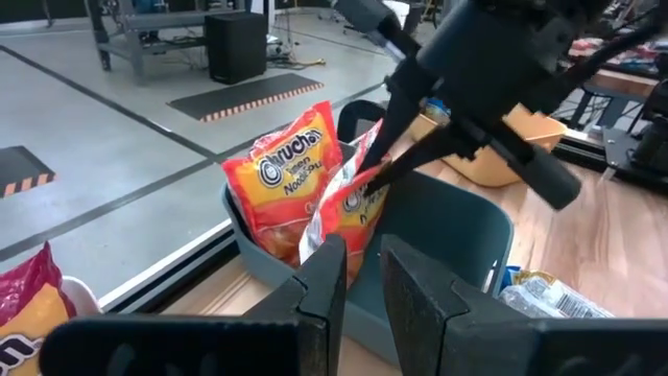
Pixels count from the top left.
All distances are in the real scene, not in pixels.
Determine the distance from the point at x=313, y=87 to the point at x=206, y=271.
346 centimetres

For the log: distance between the point at x=46, y=27 and the point at x=205, y=258?
559 centimetres

Give me the depth of the point at x=206, y=271.
28 centimetres

Quick one: the point at x=205, y=258 or the point at x=248, y=26, which is farther out from the camera?
the point at x=248, y=26

How much is the distance from the point at x=248, y=26 to the point at x=196, y=38?
66 centimetres

How far is the point at x=196, y=38 from where the picture was taken?
353 centimetres

What is the distance between the camera and the point at x=46, y=27?
414 centimetres

